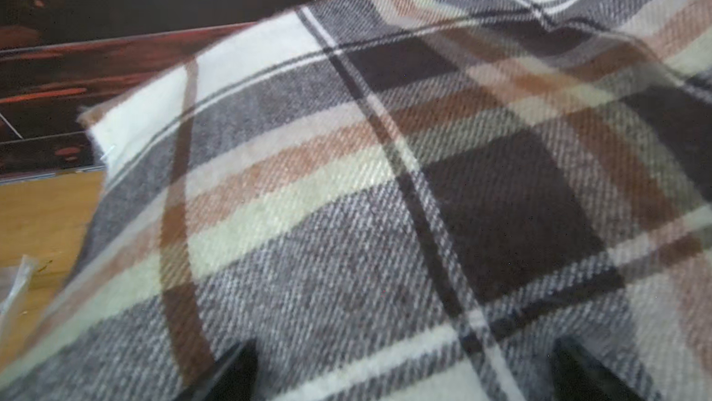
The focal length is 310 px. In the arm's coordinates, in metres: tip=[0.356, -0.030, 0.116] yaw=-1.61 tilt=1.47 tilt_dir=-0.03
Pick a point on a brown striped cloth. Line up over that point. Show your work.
Brown striped cloth: at (474, 162)
Going straight down, the gripper lands at: (393, 358)
Offset right in the picture ≈ 0.033 m
Offset up in the picture ≈ 0.048 m
Picture right, in the arm's axes = (cos(yaw), sin(yaw)) = (cos(-1.61), sin(-1.61)) = (-0.039, -0.999)
Picture up, in the arm's axes = (-sin(yaw), cos(yaw)) = (0.999, -0.039)
Move = offset right × picture right + offset up × picture up = 0.033 × (-0.039, -0.999) + 0.048 × (0.999, -0.039) = (0.047, -0.035) m
Goal = tip + move = (0.356, -0.030) + (0.047, -0.035) = (0.403, -0.065) m
Length of the move = √(0.047² + (-0.035)²) = 0.059 m
Lined up before moving (within 0.02 m)? 0.059 ≥ 0.02, so no
